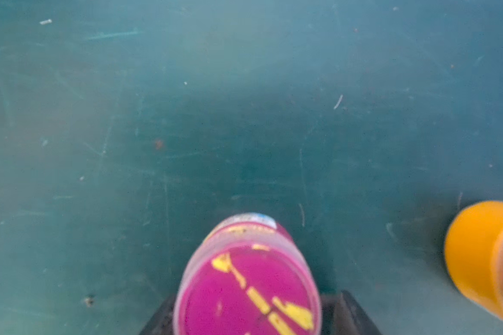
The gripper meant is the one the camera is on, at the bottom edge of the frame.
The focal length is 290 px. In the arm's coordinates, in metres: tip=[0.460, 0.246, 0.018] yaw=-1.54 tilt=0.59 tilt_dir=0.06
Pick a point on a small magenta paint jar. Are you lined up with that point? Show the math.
Small magenta paint jar: at (248, 304)
Where the gripper would land: (254, 314)
Gap right in the image ≈ -0.001 m
Gap up in the image ≈ 0.017 m
Image right, in the arm's axes = (cos(yaw), sin(yaw)) = (cos(-1.54), sin(-1.54)) = (0.031, -1.000)
Image up, in the arm's axes = (-sin(yaw), cos(yaw)) = (1.000, 0.031)
Move = gap right × image right + gap up × image up = -0.001 × (0.031, -1.000) + 0.017 × (1.000, 0.031) = (0.017, 0.002) m
New position = tip + move = (0.460, 0.246) + (0.017, 0.002) = (0.477, 0.248) m
Distance to move = √(0.017² + 0.002²) = 0.017 m
Lined up (within 0.02 m)? 0.017 < 0.02, so yes
